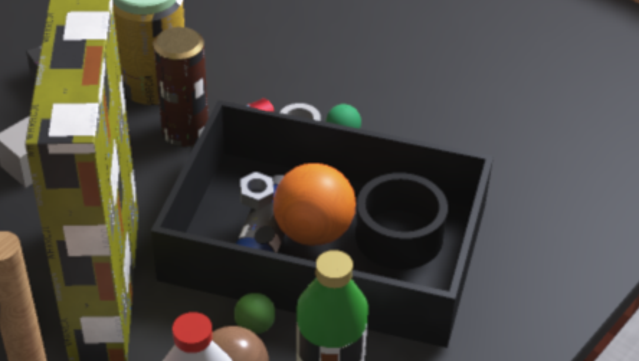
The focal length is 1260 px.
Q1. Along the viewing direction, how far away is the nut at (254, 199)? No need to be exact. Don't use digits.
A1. four feet

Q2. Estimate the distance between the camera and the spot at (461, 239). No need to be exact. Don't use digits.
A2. four feet

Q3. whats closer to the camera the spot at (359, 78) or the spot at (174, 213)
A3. the spot at (174, 213)

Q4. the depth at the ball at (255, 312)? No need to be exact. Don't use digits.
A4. four feet

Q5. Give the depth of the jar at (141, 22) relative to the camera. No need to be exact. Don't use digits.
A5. four feet

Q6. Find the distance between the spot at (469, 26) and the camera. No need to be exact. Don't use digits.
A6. five feet

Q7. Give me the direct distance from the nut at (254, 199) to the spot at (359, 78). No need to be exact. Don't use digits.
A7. one foot

